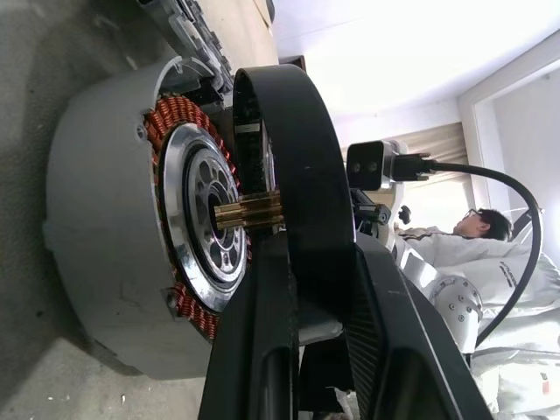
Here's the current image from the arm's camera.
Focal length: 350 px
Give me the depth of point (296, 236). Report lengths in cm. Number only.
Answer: 7.4
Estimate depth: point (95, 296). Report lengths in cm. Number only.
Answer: 8.2
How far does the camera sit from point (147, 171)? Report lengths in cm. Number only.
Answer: 7.9
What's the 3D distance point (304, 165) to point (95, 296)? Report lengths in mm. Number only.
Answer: 59
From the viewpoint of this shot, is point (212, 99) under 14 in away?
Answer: Yes
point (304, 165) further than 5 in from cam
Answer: No
